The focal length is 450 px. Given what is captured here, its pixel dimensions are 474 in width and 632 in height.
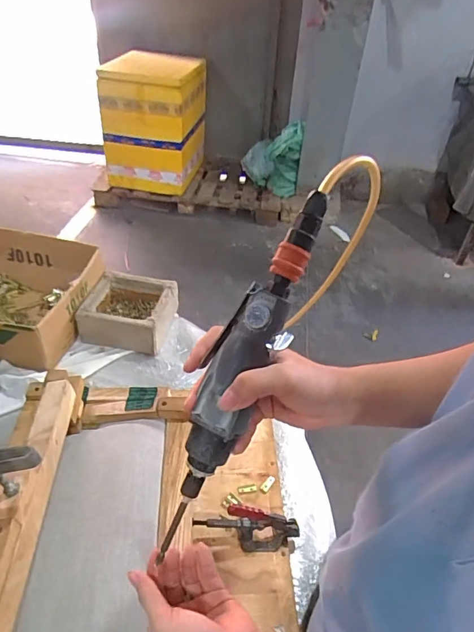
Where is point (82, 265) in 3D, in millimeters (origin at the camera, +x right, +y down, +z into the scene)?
(-354, -98, 1049)

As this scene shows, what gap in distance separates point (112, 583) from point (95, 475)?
0.161 metres

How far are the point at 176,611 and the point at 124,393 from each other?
16.67 inches

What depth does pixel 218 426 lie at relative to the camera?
376mm

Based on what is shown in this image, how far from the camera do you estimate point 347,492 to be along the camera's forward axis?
5.218 ft

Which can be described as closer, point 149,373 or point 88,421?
point 88,421

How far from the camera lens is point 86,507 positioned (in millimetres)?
574

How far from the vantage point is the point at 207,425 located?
37.9 cm

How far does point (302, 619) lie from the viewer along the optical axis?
0.545 meters

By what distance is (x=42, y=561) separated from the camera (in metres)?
0.511

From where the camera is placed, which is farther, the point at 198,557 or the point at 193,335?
the point at 193,335

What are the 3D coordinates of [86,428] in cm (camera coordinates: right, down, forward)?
(-25.0, 19.4, 71.9)

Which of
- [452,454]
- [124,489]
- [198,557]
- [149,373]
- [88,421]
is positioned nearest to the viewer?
[452,454]

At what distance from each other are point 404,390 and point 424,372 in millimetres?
31

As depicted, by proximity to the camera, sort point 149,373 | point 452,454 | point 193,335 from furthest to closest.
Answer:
point 193,335 → point 149,373 → point 452,454

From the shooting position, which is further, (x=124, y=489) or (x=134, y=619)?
(x=124, y=489)

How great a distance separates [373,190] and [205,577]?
433 mm

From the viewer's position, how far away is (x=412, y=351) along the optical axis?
7.282 ft

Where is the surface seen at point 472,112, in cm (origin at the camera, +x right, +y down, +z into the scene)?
(121.0, -100.5, 250.8)

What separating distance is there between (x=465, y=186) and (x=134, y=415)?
2.356m

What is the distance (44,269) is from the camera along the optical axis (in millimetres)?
1072

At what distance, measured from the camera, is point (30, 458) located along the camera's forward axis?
474 millimetres

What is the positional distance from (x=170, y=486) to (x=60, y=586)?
192 mm
